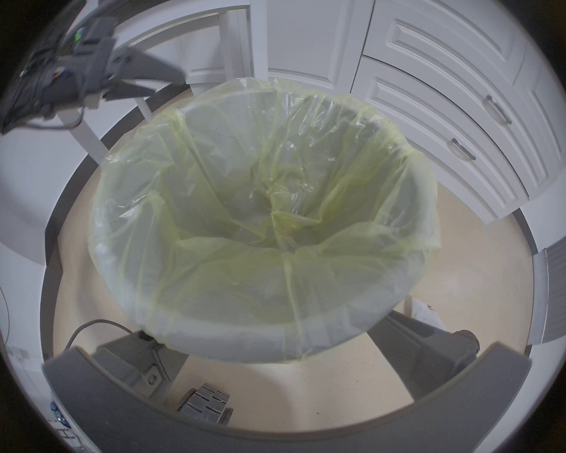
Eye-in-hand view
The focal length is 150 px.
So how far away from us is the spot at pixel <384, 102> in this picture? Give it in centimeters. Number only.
32.0
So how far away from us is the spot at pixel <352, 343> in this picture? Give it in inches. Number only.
9.3
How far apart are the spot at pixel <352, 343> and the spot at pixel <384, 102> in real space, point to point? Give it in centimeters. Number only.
61.7
